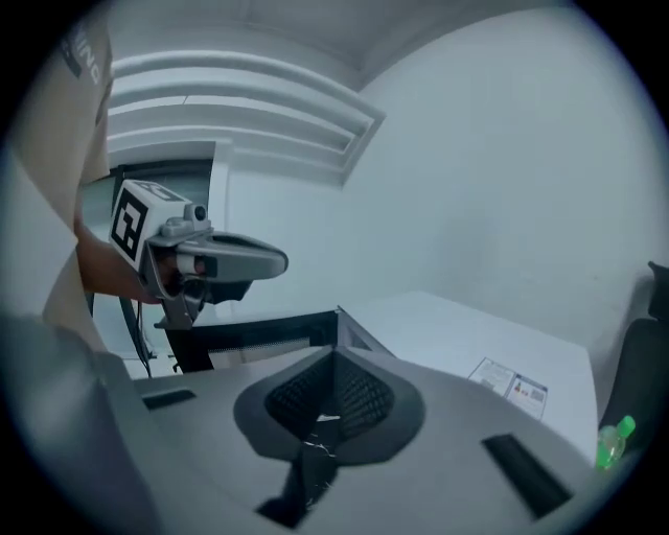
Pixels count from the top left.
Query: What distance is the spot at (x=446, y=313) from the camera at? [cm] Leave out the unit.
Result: 28.3
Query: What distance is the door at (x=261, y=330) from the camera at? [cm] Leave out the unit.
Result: 26.6
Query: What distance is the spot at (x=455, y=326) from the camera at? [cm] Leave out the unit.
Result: 23.2
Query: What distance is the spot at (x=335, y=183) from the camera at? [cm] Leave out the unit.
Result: 128.1
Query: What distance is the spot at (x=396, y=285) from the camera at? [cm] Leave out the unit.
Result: 91.5
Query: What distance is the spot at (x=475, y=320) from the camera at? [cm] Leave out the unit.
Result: 24.1
